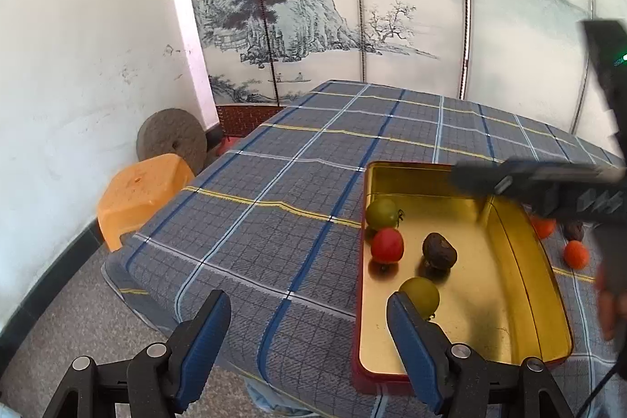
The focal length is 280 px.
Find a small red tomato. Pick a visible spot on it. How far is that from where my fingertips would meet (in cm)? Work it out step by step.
Where the fingertips would meet: pixel (306, 293), depth ≈ 13.1 cm
Small red tomato: pixel (387, 244), depth ≈ 24.4 cm
Forward = object depth − fingertip depth = 24.4 − 13.1 = 11.3 cm
Right of the fingertips ≈ 7.3 cm
Down from the fingertips ≈ -1.4 cm
Total distance = √(forward² + right² + down²) = √(11.3² + 7.3² + (-1.4)²) = 13.5 cm
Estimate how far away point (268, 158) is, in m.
0.432
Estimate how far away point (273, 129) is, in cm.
51.3
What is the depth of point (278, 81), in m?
1.362
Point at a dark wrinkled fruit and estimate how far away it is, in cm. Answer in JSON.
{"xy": [438, 250], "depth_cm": 23.1}
